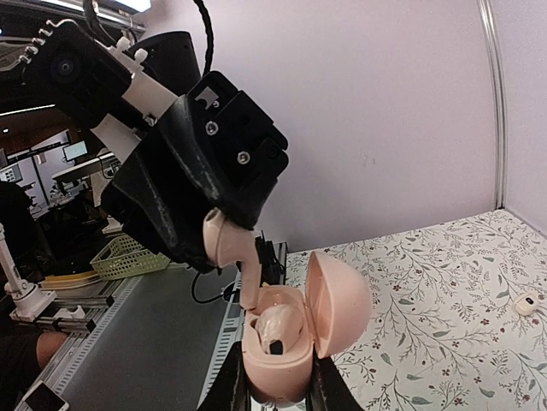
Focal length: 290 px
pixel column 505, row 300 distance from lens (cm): 42.4
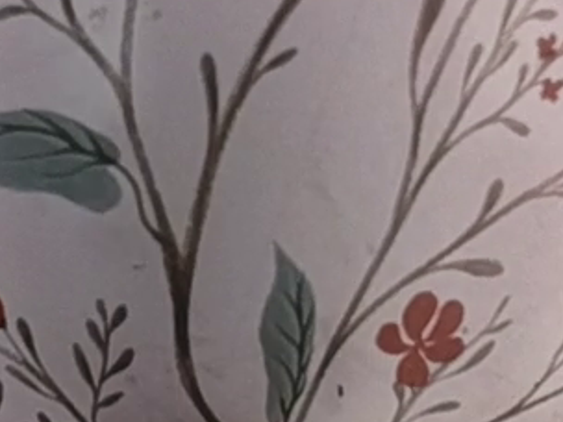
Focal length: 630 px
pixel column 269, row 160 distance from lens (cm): 8.4
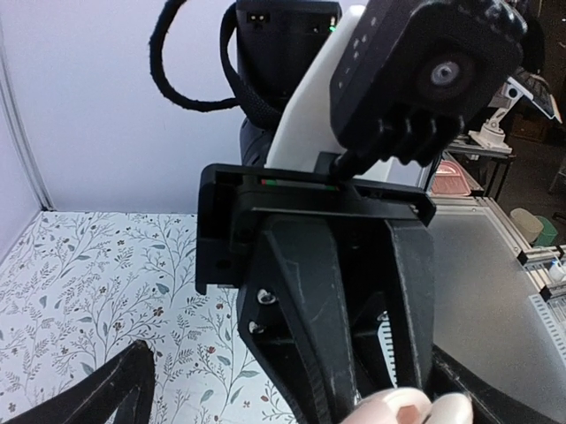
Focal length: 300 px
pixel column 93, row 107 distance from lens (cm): 55.7
